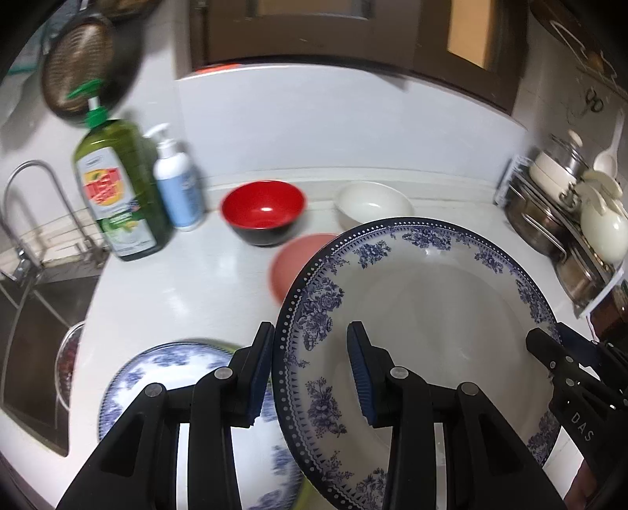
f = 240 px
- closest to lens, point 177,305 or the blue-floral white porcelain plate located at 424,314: the blue-floral white porcelain plate located at 424,314
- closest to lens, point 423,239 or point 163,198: point 423,239
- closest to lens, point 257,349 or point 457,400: point 457,400
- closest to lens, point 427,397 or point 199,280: point 427,397
